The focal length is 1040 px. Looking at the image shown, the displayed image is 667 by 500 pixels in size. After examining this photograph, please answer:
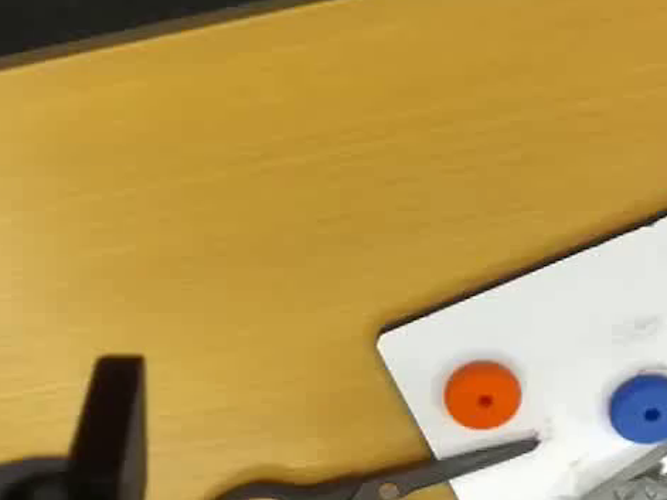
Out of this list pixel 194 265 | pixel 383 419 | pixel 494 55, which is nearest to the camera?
pixel 494 55

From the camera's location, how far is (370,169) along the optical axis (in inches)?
19.18

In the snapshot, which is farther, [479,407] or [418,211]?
[479,407]

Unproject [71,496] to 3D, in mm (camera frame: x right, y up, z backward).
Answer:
(-29, -27, -113)

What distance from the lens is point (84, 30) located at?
4.777 ft

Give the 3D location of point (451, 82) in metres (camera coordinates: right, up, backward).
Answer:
(0.052, 0.075, -0.471)

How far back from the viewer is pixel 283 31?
1.503ft

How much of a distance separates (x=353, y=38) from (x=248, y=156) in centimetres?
7.2

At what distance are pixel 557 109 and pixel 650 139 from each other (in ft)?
0.149

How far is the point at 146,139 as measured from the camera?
0.477 meters

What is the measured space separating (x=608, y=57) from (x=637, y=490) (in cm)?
23.3

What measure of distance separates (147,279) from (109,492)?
0.396 m

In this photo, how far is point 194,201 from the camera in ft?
1.612

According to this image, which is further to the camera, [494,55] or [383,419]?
[383,419]

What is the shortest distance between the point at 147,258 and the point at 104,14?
1.029m

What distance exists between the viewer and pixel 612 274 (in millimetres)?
512

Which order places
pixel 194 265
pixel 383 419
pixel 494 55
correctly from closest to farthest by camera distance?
pixel 494 55 → pixel 194 265 → pixel 383 419

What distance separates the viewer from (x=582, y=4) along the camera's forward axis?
0.459 metres

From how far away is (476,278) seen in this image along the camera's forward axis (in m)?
0.514

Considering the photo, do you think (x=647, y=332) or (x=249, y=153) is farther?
(x=647, y=332)

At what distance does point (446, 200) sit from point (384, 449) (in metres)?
0.146

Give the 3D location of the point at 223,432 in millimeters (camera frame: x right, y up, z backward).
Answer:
(-59, -97, -550)

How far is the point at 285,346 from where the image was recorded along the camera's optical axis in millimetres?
528
